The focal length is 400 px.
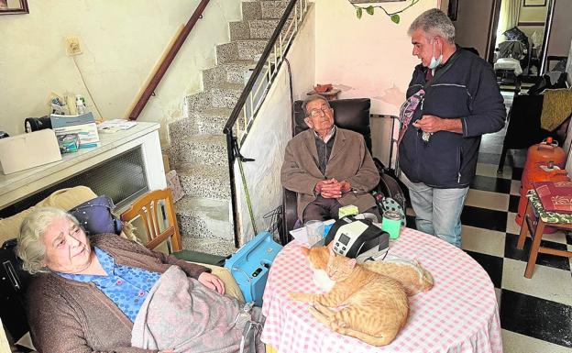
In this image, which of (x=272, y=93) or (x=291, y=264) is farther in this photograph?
(x=272, y=93)

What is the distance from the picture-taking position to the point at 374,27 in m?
3.22

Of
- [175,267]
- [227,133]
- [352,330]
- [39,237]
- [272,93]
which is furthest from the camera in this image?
[272,93]

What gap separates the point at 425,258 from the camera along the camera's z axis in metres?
1.52

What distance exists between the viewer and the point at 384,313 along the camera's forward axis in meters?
1.12

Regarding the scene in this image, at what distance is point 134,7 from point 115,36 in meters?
0.31

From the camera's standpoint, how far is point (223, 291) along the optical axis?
1.74 m

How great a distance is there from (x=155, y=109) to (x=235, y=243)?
1.30 meters

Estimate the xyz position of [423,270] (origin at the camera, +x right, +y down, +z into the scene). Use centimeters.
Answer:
(47, 32, 138)

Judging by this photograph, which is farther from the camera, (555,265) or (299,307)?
(555,265)

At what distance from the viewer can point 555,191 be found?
2350mm

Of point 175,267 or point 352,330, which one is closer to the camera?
point 352,330

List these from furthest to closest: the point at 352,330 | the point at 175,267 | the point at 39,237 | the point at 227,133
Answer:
the point at 227,133
the point at 175,267
the point at 39,237
the point at 352,330

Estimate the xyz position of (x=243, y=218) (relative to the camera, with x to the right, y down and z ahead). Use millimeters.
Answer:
(-287, 284, 2680)

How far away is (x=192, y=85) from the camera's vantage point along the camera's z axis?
141 inches

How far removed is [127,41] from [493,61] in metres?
6.81

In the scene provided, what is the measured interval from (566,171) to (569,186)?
441 millimetres

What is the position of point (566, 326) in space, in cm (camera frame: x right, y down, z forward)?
(142, 76, 201)

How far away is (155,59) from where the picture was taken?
10.3 ft

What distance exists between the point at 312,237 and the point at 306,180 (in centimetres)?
76

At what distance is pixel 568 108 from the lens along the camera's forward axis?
10.6 ft

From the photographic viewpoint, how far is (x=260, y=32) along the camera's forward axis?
13.2 ft

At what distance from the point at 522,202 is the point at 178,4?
10.3 feet
